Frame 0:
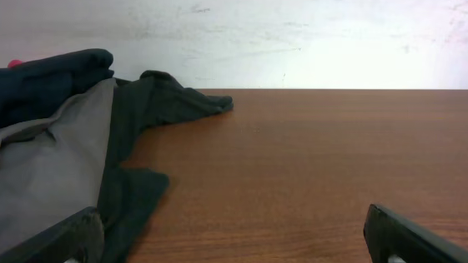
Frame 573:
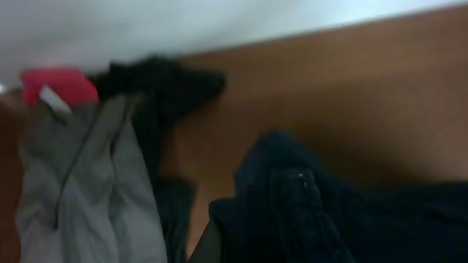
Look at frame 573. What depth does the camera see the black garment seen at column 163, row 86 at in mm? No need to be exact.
569 mm
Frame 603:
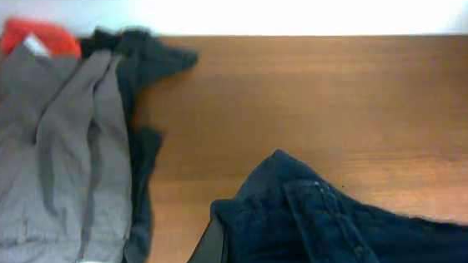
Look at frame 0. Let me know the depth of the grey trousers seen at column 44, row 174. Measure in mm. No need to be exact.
246 mm
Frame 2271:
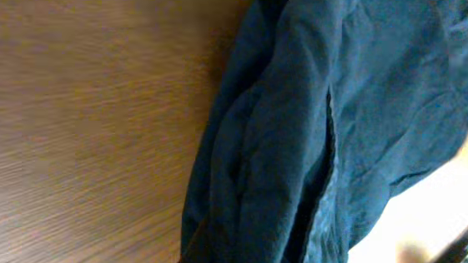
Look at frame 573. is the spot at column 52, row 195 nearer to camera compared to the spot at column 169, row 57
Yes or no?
yes
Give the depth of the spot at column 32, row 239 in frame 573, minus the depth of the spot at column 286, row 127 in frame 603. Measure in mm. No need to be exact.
-208 mm
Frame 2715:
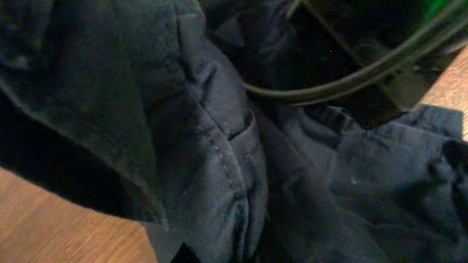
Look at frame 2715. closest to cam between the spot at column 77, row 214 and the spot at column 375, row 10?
the spot at column 375, row 10
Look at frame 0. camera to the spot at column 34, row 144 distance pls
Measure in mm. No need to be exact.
266 mm
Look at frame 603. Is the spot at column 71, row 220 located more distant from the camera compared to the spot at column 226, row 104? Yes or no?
no
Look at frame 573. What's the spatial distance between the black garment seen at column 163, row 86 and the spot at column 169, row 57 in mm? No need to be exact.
120 mm
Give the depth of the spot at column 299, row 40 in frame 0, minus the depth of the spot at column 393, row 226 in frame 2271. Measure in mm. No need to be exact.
218 mm
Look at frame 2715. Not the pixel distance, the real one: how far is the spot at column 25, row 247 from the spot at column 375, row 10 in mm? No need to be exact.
364 mm
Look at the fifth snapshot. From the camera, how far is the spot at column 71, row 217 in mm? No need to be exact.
268 mm
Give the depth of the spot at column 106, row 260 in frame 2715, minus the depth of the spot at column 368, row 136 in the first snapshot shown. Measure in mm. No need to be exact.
-205 mm
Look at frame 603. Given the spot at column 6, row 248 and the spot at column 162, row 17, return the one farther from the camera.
the spot at column 162, row 17
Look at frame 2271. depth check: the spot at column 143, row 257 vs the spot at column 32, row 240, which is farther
the spot at column 143, row 257
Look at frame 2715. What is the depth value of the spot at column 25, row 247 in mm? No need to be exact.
280 mm
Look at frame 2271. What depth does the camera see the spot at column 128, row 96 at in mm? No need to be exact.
142 mm
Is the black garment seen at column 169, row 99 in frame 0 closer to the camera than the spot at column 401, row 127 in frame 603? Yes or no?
yes
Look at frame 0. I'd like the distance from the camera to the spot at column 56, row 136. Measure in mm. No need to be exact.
283 mm
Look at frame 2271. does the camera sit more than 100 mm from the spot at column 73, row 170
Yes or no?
yes
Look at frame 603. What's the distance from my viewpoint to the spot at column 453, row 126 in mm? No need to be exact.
702 mm
